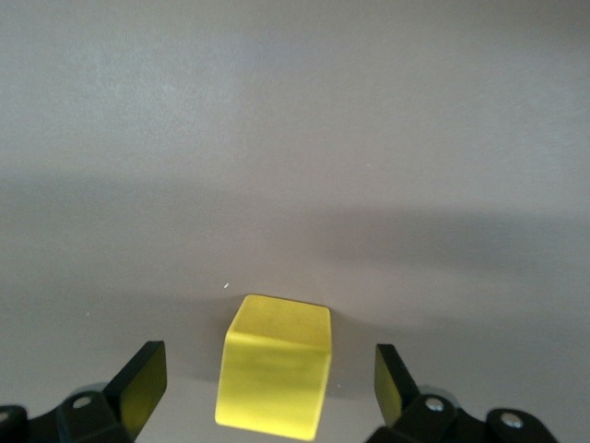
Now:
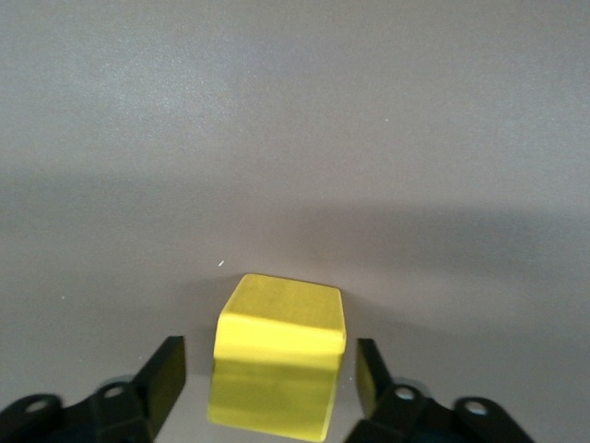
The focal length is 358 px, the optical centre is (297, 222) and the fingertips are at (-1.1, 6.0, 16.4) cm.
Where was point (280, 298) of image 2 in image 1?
[277, 318]
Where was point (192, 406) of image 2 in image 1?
[199, 409]
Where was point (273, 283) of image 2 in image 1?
[271, 304]
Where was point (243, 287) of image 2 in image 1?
[246, 308]
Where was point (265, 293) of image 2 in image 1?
[265, 314]
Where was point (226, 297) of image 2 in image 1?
[230, 316]
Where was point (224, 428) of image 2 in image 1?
[229, 429]
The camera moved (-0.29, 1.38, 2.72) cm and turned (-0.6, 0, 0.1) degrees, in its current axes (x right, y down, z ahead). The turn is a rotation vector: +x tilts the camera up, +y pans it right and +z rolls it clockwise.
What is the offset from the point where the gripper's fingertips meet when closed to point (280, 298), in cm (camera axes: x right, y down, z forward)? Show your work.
Same point in image 1: (277, 318)
Lens distortion: small
With the camera's turn undone = (277, 318) rotated by (0.6, 0, -0.1) degrees = (277, 314)
Shift in y = 314 - 298 = 16 px
Pixels from centre = 314 - 222 = 92 px
Depth = (focal length * move down - pixels from centre * move ahead) / shift = (358 * 1.38 - 92 * 2.72) / 16 = (494.04 - 250.24) / 16 = 243.8 / 16 = 15.2 cm
Right of the camera = (x - centre x) * depth / focal length = (280 - 297) * 15.2 / 358 = -0.7 cm
Down from the camera = (y - centre y) * depth / focal length = (298 - 222) * 15.2 / 358 = 3.2 cm
Offset = (right, down, depth) - fingertips = (-0.7, 3.2, 15.2) - (-1.1, 6.0, 16.4) = (0.4, -2.8, -1.2) cm
Between the fingers? no
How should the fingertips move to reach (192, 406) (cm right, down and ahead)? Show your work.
Same point in image 1: (199, 409)
Lens distortion: small
With the camera's turn undone = (199, 409) rotated by (0.6, 0, -0.1) degrees = (200, 404)
Shift in x = 200 - 192 = 8 px, too small to triangulate
Depth: about 19.7 cm
Right of the camera = (x - centre x) * depth / focal length = (192 - 297) * 19.7 / 358 = -5.8 cm
Down from the camera = (y - centre y) * depth / focal length = (406 - 222) * 19.7 / 358 = 10.1 cm
Offset = (right, down, depth) - fingertips = (-5.8, 10.1, 19.7) - (-1.1, 6.0, 16.4) = (-4.7, 4.1, 3.3) cm
Between the fingers? no
